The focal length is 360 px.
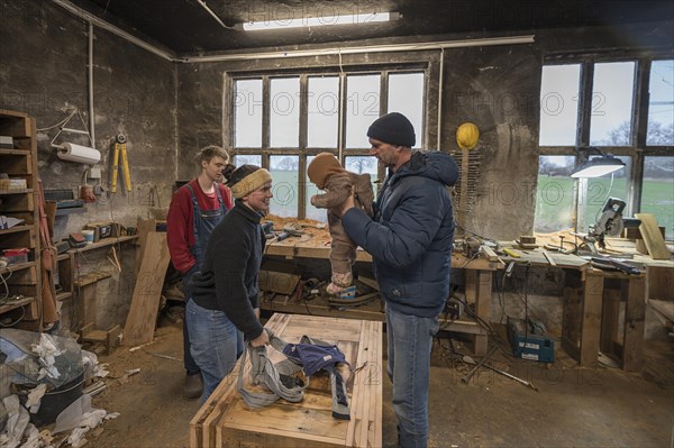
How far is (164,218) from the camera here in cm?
398

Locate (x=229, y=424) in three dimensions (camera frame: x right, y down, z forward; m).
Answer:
(-0.39, 0.73, 1.31)

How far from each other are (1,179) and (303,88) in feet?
9.94

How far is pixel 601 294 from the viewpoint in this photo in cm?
309

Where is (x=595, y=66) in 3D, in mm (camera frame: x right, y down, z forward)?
(2724, -1655, 3812)

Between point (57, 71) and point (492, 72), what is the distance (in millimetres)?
4129

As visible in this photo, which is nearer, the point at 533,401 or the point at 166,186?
the point at 533,401

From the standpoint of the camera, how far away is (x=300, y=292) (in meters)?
3.88

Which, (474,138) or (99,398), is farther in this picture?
(474,138)

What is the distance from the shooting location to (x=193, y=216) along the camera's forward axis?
259 cm

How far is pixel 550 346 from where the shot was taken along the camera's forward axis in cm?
324

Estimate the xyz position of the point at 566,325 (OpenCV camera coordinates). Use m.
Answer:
(2.25, 0.99, 3.56)

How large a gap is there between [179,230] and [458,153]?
2908 mm

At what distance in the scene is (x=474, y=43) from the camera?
3.79 metres

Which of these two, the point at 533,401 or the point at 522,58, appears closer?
the point at 533,401

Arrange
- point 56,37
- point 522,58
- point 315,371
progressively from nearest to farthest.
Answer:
point 315,371
point 56,37
point 522,58

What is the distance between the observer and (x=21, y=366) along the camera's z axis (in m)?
2.24

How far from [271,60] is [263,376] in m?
3.92

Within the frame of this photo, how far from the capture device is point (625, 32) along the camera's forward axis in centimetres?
364

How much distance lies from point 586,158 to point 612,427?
2585 millimetres

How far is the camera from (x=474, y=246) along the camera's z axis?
3225mm

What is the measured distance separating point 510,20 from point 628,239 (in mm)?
2557

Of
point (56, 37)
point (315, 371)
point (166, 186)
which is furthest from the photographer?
point (166, 186)
